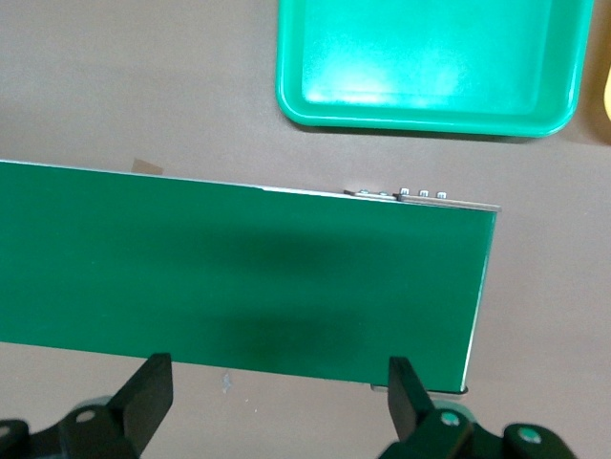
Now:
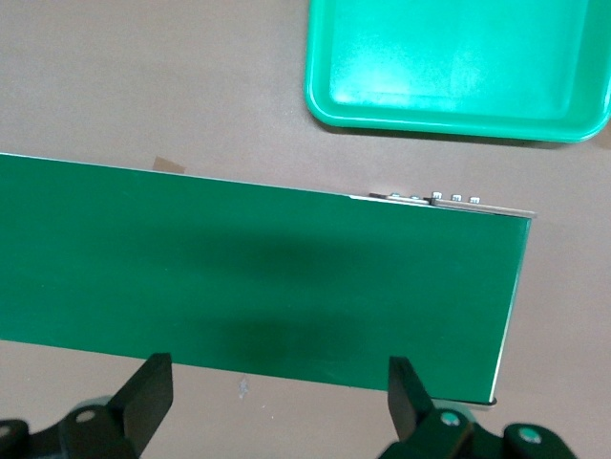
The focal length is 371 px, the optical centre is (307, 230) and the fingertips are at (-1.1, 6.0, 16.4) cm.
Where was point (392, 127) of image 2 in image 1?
[364, 125]
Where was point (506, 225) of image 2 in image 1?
[471, 219]
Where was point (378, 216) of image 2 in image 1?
[356, 213]
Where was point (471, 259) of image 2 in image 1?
[438, 253]
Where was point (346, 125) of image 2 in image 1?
[318, 124]
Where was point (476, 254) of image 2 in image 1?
[444, 248]
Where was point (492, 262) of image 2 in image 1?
[459, 255]
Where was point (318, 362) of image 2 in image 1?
[308, 357]
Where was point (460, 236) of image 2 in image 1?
[427, 231]
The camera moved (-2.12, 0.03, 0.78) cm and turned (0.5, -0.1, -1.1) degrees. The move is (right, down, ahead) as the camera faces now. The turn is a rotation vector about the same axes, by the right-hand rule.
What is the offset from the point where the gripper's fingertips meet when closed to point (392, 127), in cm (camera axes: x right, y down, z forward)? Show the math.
Same point in image 1: (364, 125)
Lens distortion: small
Without the rotation = (364, 125) rotated by (-0.5, 0.1, 1.1) degrees = (366, 130)
Disparity in x = 366 − 392 = -26 px
Pixels from centre = 366 − 307 = 59 px
Depth = (focal length × move right − pixels from centre × move ahead) / disparity = (371 × (-2.12) − 59 × 0.78) / (-26) = (-786.52 − 46.02) / (-26) = -832.54 / (-26) = 32.0 cm
Right of the camera = (x − centre x) × depth / focal length = (392 − 307) × 32.0 / 371 = 7.3 cm
Down from the camera = (y − centre y) × depth / focal length = (127 − 230) × 32.0 / 371 = -8.9 cm
From the fingertips = (right, down, depth) − fingertips = (7.3, -8.9, 32.0) − (-1.1, 6.0, 16.4) = (8.4, -14.9, 15.6) cm
Between the fingers? no
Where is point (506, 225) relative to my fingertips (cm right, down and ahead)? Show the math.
Same point in image 1: (471, 219)
Lens distortion: small
Without the rotation = (471, 219) rotated by (-0.5, 0.1, 1.1) degrees = (472, 225)
Disparity in x = 472 − 506 = -34 px
Pixels from centre = 472 − 307 = 165 px
Depth = (focal length × move right − pixels from centre × move ahead) / disparity = (371 × (-2.12) − 165 × 0.78) / (-34) = (-786.52 − 128.7) / (-34) = -915.22 / (-34) = 26.9 cm
Right of the camera = (x − centre x) × depth / focal length = (506 − 307) × 26.9 / 371 = 14.4 cm
Down from the camera = (y − centre y) × depth / focal length = (225 − 230) × 26.9 / 371 = -0.4 cm
From the fingertips = (right, down, depth) − fingertips = (14.4, -0.4, 26.9) − (-1.1, 6.0, 16.4) = (15.5, -6.4, 10.5) cm
Between the fingers? no
